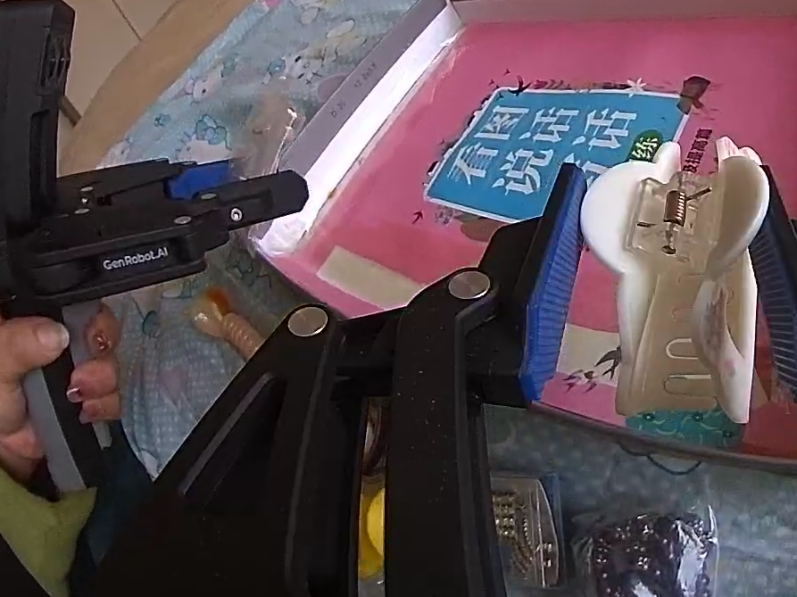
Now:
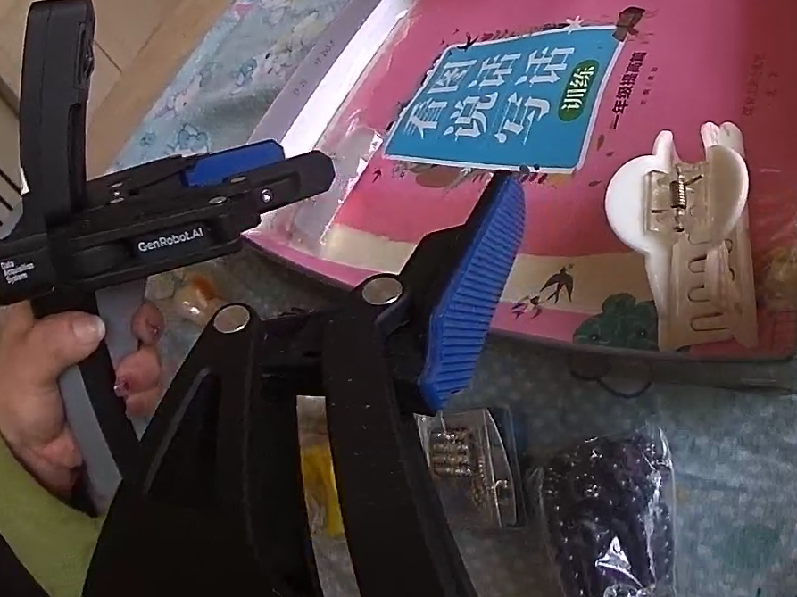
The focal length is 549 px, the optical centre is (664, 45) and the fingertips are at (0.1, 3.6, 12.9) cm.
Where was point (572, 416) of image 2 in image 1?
[618, 486]
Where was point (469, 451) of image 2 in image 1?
[516, 515]
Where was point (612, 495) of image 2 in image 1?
[660, 567]
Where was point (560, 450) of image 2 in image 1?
[612, 523]
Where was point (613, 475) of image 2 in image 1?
[663, 549]
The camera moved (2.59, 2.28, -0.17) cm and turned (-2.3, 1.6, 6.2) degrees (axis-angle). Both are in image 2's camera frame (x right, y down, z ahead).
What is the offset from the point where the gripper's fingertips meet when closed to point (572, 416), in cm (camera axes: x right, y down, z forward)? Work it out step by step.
Match in image 1: (618, 486)
Lens distortion: too large to triangulate
Depth ≈ 14.5 cm
Right of the camera ≈ -3.0 cm
Down from the camera ≈ 11.9 cm
Offset = (right, down, depth) − fingertips = (-3.0, 11.9, 14.5) − (0.1, 3.6, 12.9) = (-3.1, 8.3, 1.6) cm
Between the fingers? no
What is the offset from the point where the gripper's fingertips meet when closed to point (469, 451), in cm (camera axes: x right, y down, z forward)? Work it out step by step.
Match in image 1: (516, 515)
Lens distortion: too large to triangulate
Depth ≈ 12.7 cm
Right of the camera ≈ -6.0 cm
Down from the camera ≈ 12.6 cm
Offset = (right, down, depth) − fingertips = (-6.0, 12.6, 12.7) − (0.1, 3.6, 12.9) = (-6.1, 9.0, -0.2) cm
Between the fingers? no
